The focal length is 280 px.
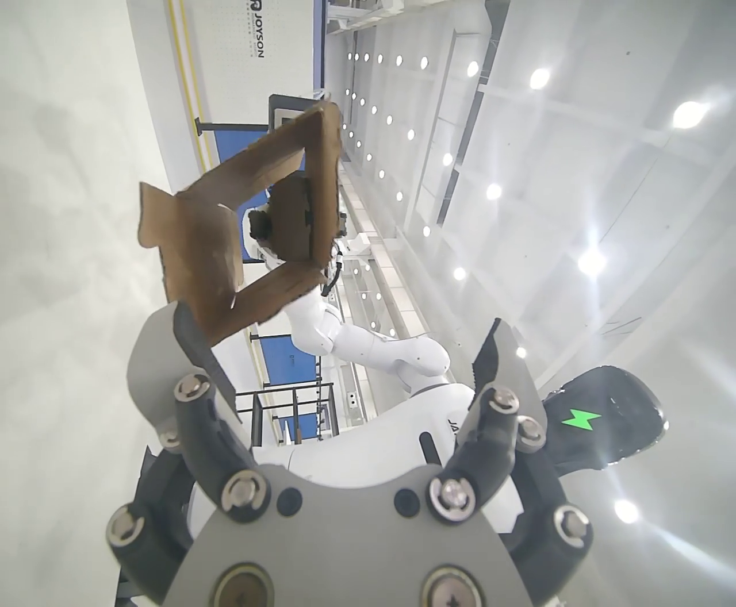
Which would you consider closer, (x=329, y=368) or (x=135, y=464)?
(x=135, y=464)

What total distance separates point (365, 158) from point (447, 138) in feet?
9.40

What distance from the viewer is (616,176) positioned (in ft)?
10.32

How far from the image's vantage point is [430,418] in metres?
0.50

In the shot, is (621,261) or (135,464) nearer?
(135,464)

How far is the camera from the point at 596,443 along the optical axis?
0.46 metres

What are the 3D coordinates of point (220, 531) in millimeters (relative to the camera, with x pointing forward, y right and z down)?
(52, -26, 44)

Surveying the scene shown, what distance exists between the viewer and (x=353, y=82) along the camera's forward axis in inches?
280.51

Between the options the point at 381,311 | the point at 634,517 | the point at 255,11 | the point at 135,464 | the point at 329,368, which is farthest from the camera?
the point at 381,311

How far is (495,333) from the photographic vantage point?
0.11 m

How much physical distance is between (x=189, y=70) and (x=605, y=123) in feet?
15.10

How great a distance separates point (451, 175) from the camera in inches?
215.89

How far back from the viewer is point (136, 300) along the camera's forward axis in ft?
1.31

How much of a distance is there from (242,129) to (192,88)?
1.593 feet

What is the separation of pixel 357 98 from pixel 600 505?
980.2 cm

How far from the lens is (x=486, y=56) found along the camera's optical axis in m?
4.30

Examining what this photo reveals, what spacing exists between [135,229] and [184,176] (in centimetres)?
224.5

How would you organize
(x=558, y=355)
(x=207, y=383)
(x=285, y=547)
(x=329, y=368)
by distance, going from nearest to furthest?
(x=285, y=547) < (x=207, y=383) < (x=558, y=355) < (x=329, y=368)

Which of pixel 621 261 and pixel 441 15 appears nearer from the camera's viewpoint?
pixel 621 261

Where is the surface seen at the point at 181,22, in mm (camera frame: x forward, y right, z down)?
(1905, -1308, -2210)

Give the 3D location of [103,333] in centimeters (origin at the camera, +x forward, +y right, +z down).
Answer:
(32.0, -30.1, 3.0)

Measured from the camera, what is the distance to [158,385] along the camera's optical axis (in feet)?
0.26

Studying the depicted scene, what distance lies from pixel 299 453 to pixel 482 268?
5.35 metres
